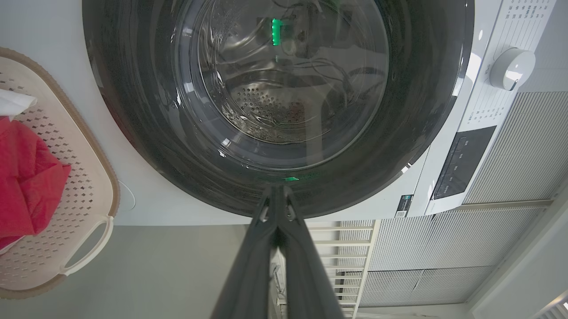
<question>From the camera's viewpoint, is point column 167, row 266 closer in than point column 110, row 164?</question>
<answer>No</answer>
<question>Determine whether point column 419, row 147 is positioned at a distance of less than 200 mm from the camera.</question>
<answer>No</answer>
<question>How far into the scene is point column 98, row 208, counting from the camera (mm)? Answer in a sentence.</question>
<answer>Point column 98, row 208 has a depth from the camera of 410 mm.</answer>
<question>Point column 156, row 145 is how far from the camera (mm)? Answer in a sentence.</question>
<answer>Point column 156, row 145 has a depth from the camera of 350 mm.</answer>
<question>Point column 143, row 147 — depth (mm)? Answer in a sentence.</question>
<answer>From the viewpoint of this photo, point column 143, row 147 is 346 mm away.</answer>
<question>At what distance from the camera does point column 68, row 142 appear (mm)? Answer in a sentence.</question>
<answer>Looking through the camera, point column 68, row 142 is about 364 mm away.</answer>
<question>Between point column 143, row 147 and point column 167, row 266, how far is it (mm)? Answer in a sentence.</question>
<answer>The estimated distance from point column 143, row 147 to point column 167, row 266 is 693 mm.</answer>
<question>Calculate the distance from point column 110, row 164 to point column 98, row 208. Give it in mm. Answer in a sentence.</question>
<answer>The estimated distance from point column 98, row 208 to point column 110, row 164 is 92 mm.</answer>
